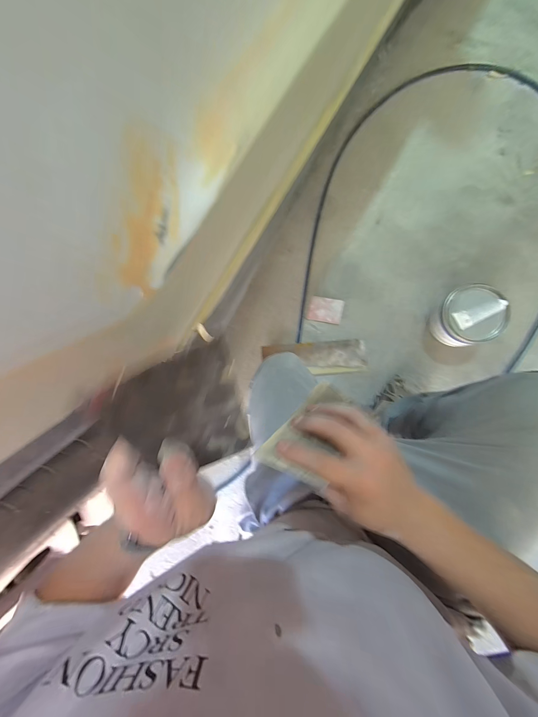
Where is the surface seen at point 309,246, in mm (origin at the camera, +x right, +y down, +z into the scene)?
(130, -356, 821)

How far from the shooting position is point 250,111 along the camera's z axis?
0.21 m

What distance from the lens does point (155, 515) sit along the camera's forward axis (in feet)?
0.57

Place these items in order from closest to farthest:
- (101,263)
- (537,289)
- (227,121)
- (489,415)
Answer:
(101,263) < (227,121) < (489,415) < (537,289)

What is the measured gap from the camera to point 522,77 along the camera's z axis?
0.74 meters

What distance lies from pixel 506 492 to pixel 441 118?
100.4 cm

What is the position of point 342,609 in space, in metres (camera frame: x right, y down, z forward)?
(0.065, 0.221, 0.228)

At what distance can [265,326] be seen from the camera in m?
0.82

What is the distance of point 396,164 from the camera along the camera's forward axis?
0.79 meters

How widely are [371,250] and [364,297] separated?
0.470 feet

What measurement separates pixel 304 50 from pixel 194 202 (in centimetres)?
15.9

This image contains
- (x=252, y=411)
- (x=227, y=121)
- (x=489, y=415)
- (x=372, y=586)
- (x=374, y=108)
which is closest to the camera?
(x=227, y=121)

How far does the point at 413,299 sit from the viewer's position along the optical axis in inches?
30.06

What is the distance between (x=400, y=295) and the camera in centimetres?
77.1

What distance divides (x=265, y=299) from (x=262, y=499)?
0.56 meters

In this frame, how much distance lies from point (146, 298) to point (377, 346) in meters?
0.71

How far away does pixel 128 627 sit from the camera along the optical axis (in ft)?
0.70

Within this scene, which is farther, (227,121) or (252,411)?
(252,411)

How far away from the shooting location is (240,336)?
82.6cm

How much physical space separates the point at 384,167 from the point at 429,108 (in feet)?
0.66

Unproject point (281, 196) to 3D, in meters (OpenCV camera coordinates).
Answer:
(0.015, -0.207, 0.331)

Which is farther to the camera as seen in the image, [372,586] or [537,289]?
[537,289]

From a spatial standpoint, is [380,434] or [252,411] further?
[252,411]
